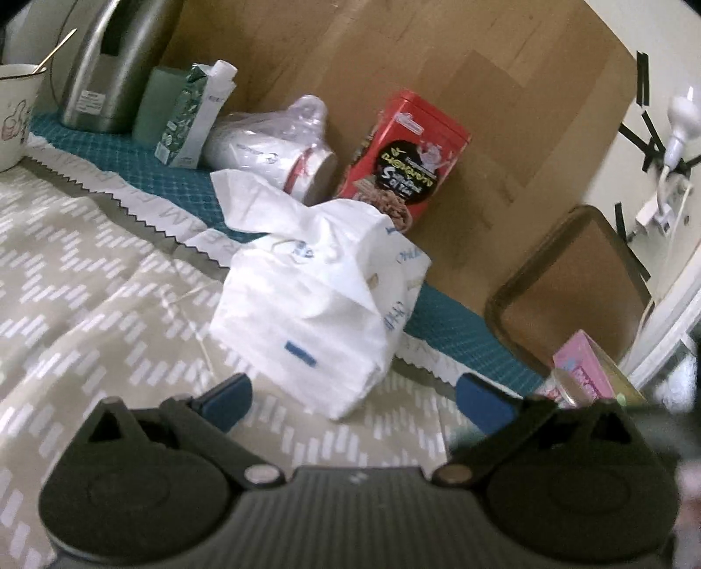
What is the distance between the camera and the red snack box, in millimetres? Use a full sentence. The red snack box sits 294 mm from the camera.
Compare the depth of the spot at column 492, row 268 and the brown wooden board @ column 438, row 56; which is closer to the camera? Use a full sentence. Weighing the spot at column 492, row 268 against the brown wooden board @ column 438, row 56 for camera distance, the nearer is the brown wooden board @ column 438, row 56.
Between the spot at column 337, row 48 and the spot at column 474, row 362, how far is it, in millimetres? Use a full sentence. A string stretched from the spot at column 474, row 362 to the spot at column 337, row 48 would measure 408 mm.
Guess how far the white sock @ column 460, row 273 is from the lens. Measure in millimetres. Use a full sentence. There isn't a white sock in this view.
Identify the one closer to the camera: the spot at column 267, row 453 or the spot at column 502, row 185. Use a full sentence. The spot at column 267, row 453 and the spot at column 502, row 185 differ in depth, and the closer of them is the spot at column 267, row 453.
